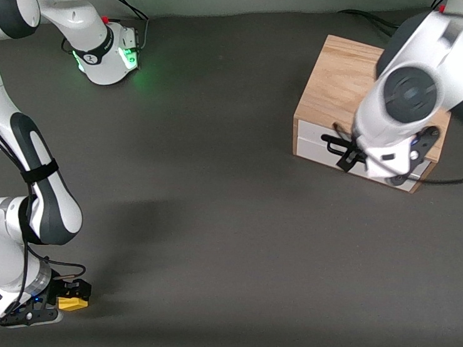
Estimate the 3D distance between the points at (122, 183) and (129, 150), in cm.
10.1
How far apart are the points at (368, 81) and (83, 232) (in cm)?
83.5
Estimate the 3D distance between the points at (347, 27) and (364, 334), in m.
0.932
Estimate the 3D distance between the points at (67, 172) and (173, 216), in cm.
34.4
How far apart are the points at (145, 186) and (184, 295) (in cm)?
32.7
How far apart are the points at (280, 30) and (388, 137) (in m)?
0.896
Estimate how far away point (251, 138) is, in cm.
118.2
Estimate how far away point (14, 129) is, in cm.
69.3
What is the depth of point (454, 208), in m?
1.078
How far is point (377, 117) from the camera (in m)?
0.511
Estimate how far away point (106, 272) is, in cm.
105.5
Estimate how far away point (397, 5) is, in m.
1.321
